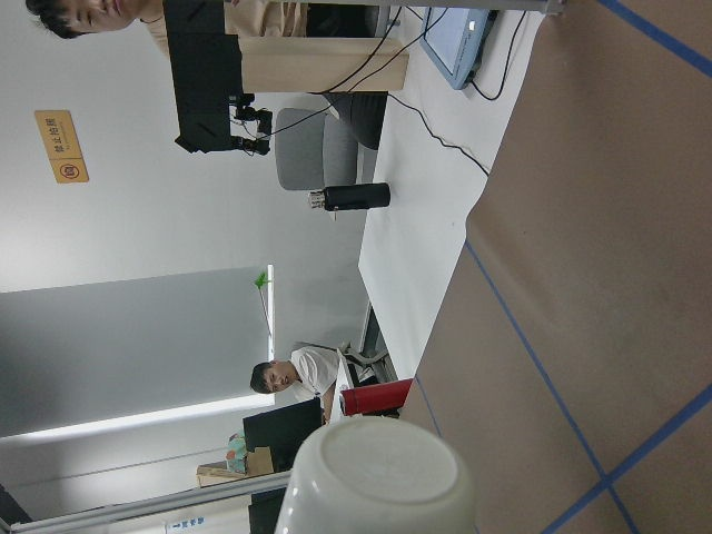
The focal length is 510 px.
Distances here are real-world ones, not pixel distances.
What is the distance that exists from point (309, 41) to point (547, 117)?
2.539 ft

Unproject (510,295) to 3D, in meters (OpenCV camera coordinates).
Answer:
(0.215, 0.042, 0.725)

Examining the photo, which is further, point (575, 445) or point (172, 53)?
point (172, 53)

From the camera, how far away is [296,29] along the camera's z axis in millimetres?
1538

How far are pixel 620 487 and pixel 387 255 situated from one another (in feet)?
3.394

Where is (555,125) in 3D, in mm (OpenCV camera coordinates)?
(229, -162, 593)

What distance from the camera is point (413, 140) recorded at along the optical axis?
1264 mm

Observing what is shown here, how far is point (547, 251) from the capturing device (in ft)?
2.080

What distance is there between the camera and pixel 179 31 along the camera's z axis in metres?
1.063

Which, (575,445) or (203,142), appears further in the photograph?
(203,142)

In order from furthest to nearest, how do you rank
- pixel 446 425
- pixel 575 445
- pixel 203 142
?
pixel 203 142 > pixel 446 425 > pixel 575 445

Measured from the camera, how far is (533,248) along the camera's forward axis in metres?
0.661

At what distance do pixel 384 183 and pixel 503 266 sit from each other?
2.590ft

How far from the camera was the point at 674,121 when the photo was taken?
445 mm

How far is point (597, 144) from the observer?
0.533 metres

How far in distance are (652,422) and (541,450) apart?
21.7 cm

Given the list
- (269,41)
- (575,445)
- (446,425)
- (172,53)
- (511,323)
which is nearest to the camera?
(575,445)

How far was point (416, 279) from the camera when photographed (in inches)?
52.45

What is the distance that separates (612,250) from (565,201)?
88 millimetres

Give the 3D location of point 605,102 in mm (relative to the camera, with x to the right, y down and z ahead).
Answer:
(250, -164, 517)

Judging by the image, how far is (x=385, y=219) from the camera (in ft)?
4.964

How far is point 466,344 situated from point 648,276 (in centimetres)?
41.1

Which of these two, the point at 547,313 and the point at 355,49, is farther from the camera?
the point at 355,49
